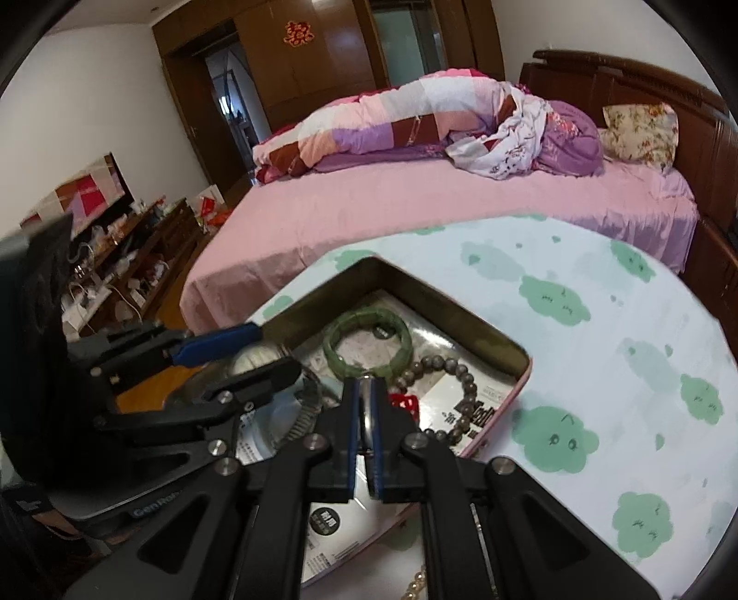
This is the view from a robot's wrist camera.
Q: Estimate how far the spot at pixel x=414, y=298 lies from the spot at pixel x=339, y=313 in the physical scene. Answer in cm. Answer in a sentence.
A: Measured in 3D, the distance from the spot at pixel x=339, y=313 to the spot at pixel x=414, y=298 is 6.4cm.
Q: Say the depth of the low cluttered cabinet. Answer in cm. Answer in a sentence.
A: From the lens, the low cluttered cabinet is about 125.0cm away.
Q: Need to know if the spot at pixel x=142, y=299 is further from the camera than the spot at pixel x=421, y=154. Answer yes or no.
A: yes
